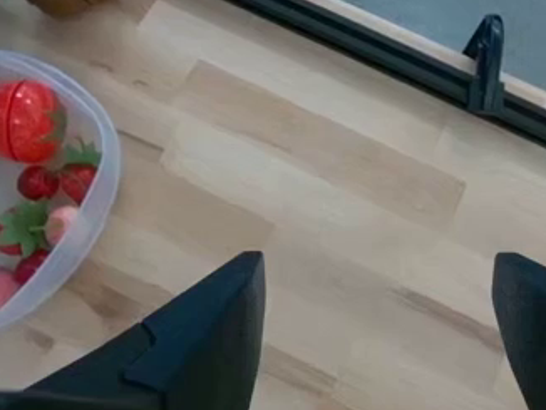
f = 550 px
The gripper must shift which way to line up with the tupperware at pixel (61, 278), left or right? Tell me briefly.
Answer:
left
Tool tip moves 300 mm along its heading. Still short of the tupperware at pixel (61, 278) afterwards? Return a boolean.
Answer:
False
